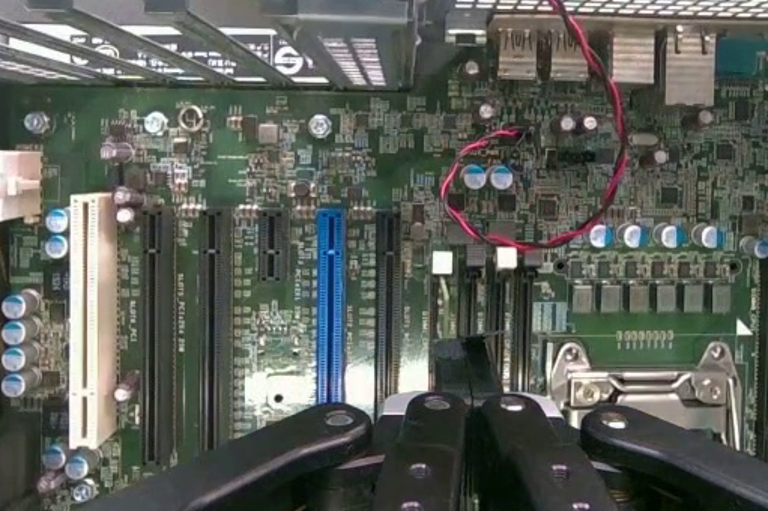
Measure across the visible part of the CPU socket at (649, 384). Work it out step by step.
Real span ≈ 7.3 cm
Opposite edges: (554, 371), (742, 397)
Span in pixels = √((742 − 554)² + (397 − 371)²) = 190 px
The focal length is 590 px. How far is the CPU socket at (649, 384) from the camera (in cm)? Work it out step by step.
Depth = focal length × real span ÷ span in pixels = 590 × 7.3 ÷ 190 = 22.7 cm
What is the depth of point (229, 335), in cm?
21.2
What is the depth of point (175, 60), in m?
0.164
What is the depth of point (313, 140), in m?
0.214
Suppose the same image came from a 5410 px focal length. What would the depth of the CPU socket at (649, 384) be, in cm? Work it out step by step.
Depth = focal length × real span ÷ span in pixels = 5410 × 7.3 ÷ 190 = 207.9 cm
